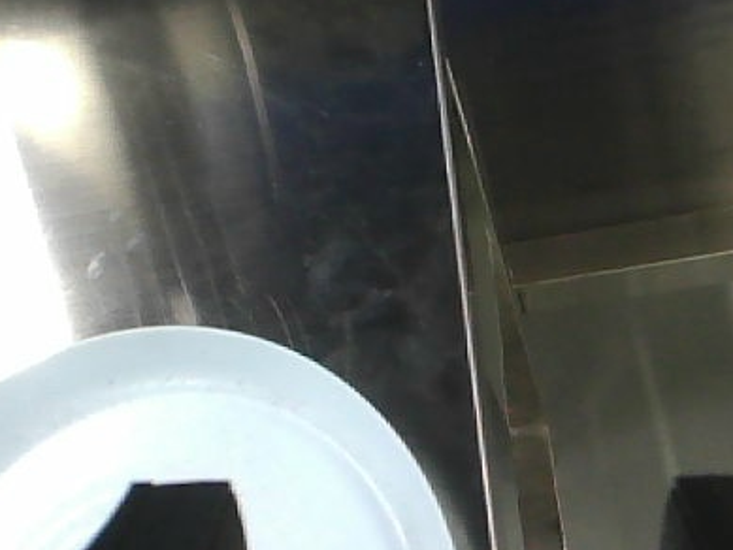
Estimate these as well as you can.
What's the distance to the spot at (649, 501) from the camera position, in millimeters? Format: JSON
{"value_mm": 1000}
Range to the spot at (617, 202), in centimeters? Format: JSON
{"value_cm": 75.5}
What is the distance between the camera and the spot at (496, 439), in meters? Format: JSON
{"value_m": 0.276}
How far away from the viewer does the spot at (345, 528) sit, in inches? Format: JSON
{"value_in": 10.1}
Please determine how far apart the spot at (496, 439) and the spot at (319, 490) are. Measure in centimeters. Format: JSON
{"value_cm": 5.5}
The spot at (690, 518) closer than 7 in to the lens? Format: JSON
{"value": true}
